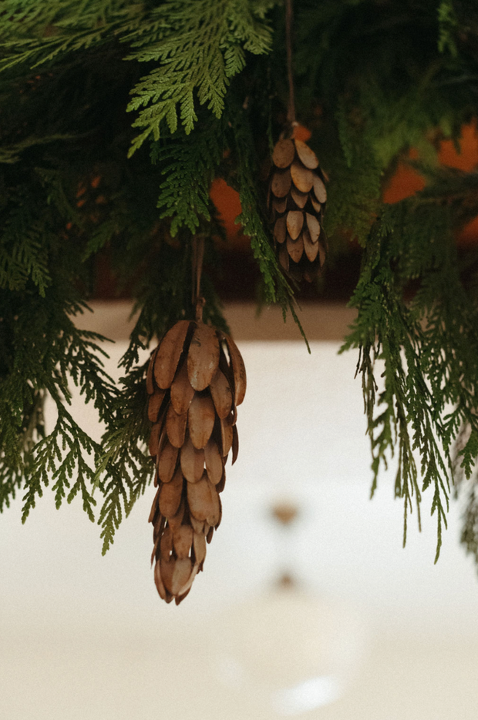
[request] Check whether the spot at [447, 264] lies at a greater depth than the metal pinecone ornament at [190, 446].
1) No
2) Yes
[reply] 2
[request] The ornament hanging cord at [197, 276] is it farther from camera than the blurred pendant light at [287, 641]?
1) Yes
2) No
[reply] 2
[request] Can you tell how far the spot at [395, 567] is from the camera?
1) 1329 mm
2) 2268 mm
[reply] 1
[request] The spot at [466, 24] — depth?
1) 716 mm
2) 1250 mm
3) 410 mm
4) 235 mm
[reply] 3
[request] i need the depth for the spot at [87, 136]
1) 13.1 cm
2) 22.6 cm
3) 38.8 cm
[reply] 3
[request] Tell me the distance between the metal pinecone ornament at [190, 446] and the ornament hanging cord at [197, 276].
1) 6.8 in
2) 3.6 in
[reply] 2
